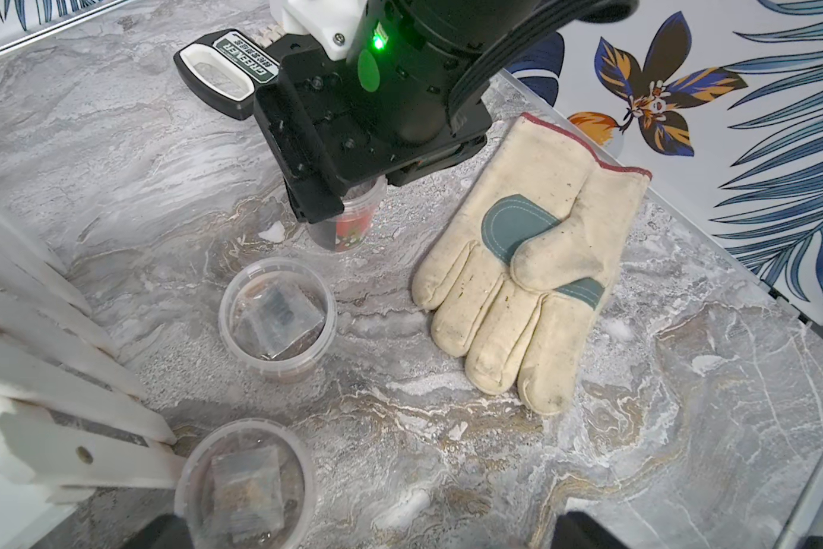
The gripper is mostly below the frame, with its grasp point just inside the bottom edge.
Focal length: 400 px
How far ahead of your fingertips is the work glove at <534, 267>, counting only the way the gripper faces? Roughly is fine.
about 9 inches
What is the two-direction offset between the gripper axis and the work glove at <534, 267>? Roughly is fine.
5 inches to the right and 1 inch down
